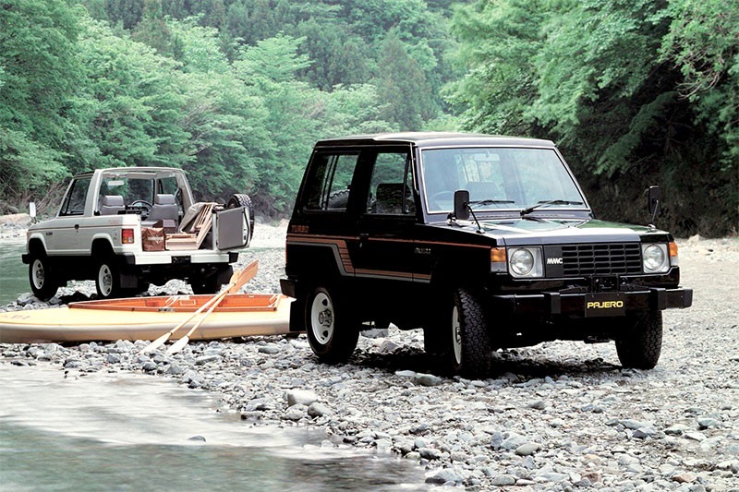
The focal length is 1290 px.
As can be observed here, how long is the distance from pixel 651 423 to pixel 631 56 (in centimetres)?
2426

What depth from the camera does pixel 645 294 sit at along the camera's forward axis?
1076cm

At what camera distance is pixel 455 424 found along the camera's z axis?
9461 millimetres

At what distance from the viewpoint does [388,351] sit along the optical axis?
13.9 meters

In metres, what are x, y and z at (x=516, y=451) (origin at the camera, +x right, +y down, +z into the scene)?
(0.98, 1.37, 8.59)

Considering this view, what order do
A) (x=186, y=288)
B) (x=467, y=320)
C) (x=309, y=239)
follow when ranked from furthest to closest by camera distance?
(x=186, y=288) → (x=309, y=239) → (x=467, y=320)

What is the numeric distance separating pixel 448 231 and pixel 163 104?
62744 mm

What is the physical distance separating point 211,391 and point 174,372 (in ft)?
4.08

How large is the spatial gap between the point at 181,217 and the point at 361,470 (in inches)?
510

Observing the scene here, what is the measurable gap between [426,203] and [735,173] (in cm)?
2373

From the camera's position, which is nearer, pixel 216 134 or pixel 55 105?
pixel 55 105

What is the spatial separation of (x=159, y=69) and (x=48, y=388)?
6277 centimetres

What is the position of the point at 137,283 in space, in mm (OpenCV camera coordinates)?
(-3436, 560, 19125)

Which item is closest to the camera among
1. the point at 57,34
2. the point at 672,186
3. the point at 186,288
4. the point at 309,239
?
the point at 309,239

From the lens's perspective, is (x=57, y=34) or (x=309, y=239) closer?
(x=309, y=239)

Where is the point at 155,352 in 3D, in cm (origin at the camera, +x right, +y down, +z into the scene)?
(-229, 114, 1383)

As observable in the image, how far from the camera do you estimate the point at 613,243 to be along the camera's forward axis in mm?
10812

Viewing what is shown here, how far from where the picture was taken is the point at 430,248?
435 inches

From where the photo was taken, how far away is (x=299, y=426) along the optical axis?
9.95 metres

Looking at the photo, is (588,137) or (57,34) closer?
(588,137)

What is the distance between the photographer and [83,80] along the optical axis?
61438 millimetres

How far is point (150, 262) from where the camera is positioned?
61.8ft

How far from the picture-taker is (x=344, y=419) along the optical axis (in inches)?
392
